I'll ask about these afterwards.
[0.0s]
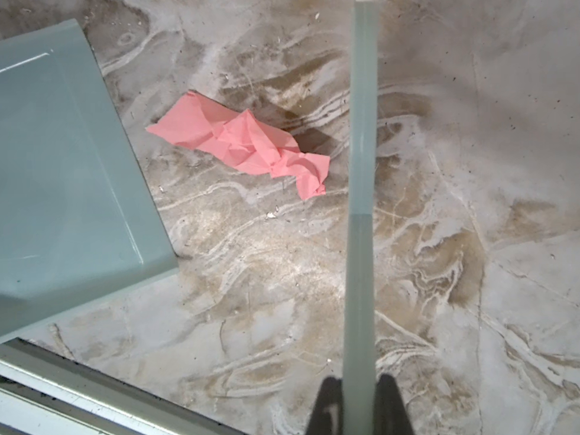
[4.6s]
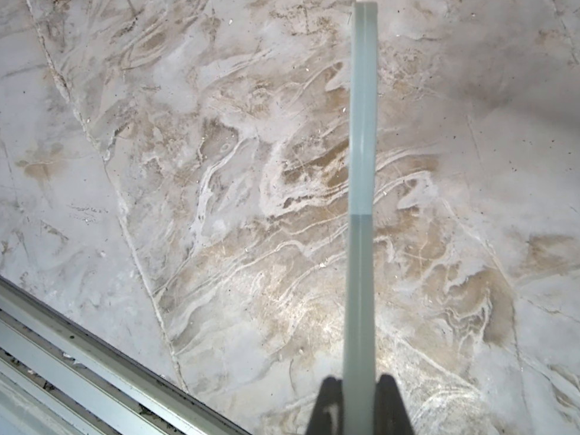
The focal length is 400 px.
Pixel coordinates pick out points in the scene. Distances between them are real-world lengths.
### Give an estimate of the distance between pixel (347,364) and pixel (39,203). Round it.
around 15 in

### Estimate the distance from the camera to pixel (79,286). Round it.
around 15 in

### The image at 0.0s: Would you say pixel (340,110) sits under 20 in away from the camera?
yes

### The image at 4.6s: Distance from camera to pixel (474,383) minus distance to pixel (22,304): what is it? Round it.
around -7 in

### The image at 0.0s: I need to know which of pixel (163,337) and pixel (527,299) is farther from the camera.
pixel (163,337)

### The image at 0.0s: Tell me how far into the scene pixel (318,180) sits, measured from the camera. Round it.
around 9 in

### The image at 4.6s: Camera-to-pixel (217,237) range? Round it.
around 13 in

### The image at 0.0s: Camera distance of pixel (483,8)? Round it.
around 7 in

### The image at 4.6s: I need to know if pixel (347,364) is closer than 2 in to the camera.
no

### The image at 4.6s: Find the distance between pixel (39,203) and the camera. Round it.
around 16 in

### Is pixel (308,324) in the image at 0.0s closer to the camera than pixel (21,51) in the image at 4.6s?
yes

